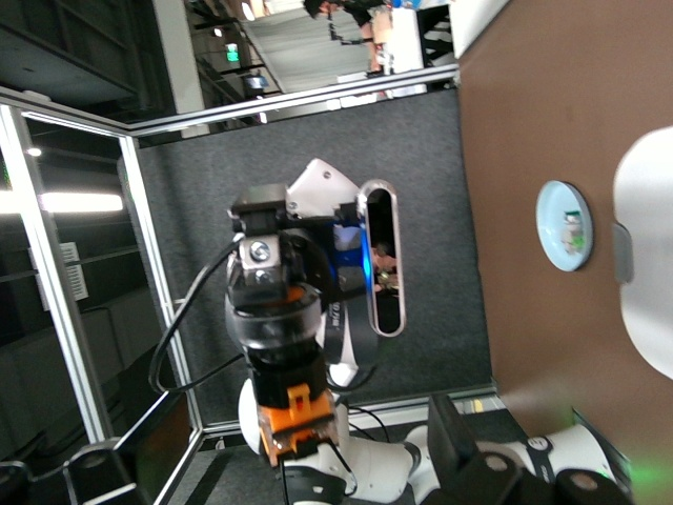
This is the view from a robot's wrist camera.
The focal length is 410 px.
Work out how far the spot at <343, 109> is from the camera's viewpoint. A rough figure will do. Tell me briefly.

1.5 m, roughly.

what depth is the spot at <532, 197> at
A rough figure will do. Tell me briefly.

Roughly 1.0 m from the viewpoint.

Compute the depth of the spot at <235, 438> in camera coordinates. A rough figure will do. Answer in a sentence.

That's 1.6 m.

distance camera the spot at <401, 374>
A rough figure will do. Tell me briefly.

1.6 m from the camera.

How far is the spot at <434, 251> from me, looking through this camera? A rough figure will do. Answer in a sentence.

I'd estimate 1.5 m.

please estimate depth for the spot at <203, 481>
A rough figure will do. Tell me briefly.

Looks like 1.4 m.

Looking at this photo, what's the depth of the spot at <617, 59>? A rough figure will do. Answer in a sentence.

I'd estimate 0.6 m.

